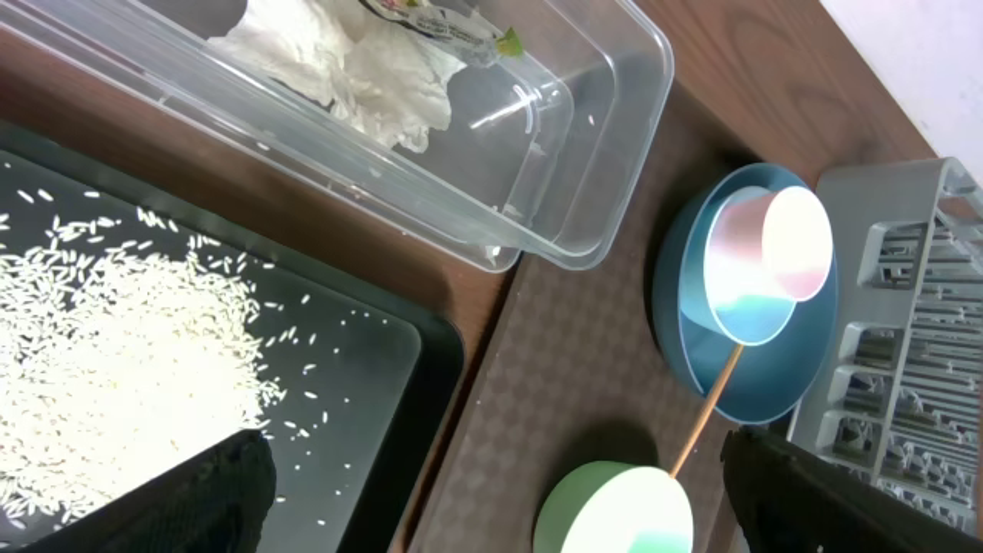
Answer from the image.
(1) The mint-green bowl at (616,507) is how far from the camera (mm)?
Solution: 373 millimeters
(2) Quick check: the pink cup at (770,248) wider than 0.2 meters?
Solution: Nope
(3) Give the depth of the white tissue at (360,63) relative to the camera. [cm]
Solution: 24.0 centimeters
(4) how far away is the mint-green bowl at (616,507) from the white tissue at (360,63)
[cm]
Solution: 34.4 centimeters
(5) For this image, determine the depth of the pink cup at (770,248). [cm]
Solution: 31.9 centimeters
